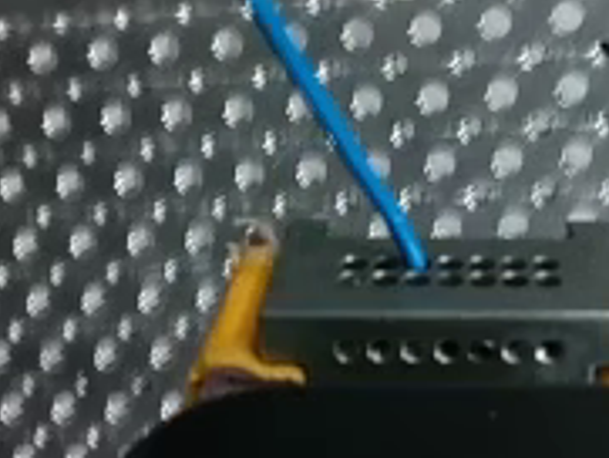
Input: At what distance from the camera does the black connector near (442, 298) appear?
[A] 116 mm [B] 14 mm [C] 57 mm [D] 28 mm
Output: [A] 116 mm
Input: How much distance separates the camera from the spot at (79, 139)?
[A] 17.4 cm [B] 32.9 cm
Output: [B] 32.9 cm
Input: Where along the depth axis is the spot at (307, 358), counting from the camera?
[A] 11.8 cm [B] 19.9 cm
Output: [A] 11.8 cm
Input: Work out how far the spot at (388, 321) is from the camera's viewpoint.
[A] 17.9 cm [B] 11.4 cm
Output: [B] 11.4 cm
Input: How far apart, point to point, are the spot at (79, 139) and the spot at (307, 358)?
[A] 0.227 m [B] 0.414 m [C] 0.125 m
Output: [A] 0.227 m
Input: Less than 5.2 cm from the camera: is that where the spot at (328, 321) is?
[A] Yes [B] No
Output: [B] No
